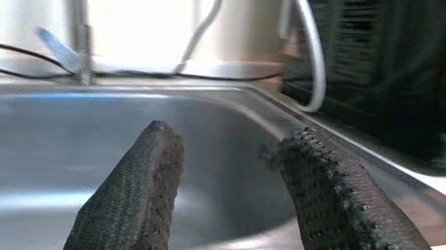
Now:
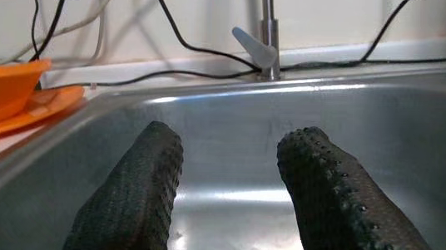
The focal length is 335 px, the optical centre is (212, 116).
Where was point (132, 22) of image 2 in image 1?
out of view
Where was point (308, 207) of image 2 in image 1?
on the gripper
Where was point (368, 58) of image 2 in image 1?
[178, 71]
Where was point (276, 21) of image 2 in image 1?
[90, 27]
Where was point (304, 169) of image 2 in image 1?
on the gripper
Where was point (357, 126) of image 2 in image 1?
hidden
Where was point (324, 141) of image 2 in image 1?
on the gripper
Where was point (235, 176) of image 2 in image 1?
[38, 179]
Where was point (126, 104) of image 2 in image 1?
out of view
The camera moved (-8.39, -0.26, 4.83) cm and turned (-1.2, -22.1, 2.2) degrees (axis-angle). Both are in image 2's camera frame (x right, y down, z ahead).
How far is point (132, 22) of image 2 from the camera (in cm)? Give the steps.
In image 1: out of view, so can't triangulate
Depth ≈ 57.1 cm
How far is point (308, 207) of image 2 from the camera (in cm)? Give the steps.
In image 1: it moves with the camera, so can't triangulate
Depth ≈ 8.2 cm
